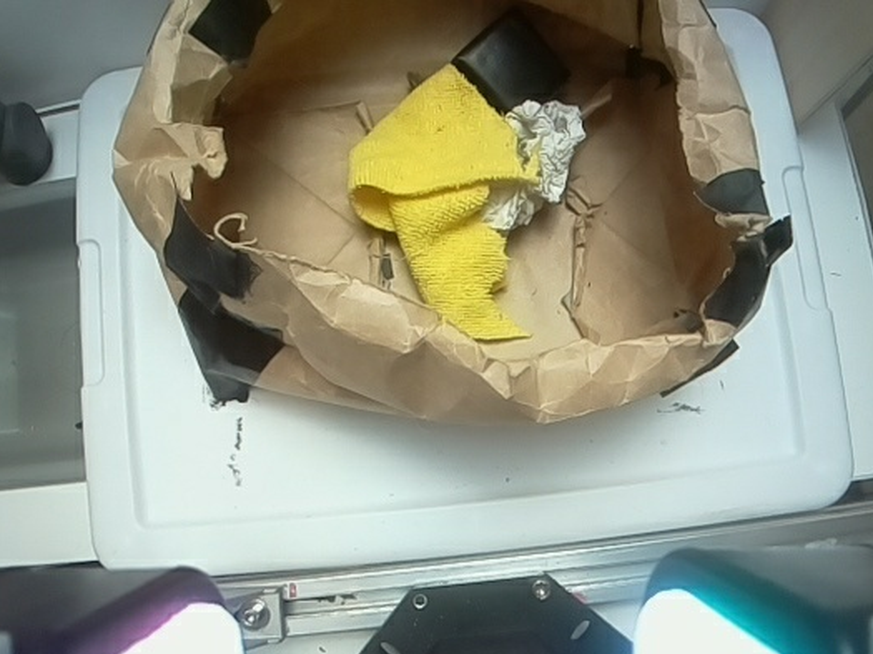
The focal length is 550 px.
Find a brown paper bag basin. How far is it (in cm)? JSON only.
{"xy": [399, 343], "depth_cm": 18.8}
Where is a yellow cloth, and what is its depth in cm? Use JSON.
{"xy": [444, 198], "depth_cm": 27.2}
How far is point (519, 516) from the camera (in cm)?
30.5
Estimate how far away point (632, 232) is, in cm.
29.0
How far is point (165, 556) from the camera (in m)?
0.307
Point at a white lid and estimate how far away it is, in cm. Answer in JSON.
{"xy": [413, 483], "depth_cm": 30.7}
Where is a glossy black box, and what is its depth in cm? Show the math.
Position in the image: (512, 57)
Endpoints: (481, 31), (543, 100)
Apparent size = √((543 - 481)² + (100 - 31)²) = 93 px
Physical size ≈ 4.9 cm
Distance from the camera = focal length × physical size / apparent size = 550 × 4.9 / 93 = 29.0 cm
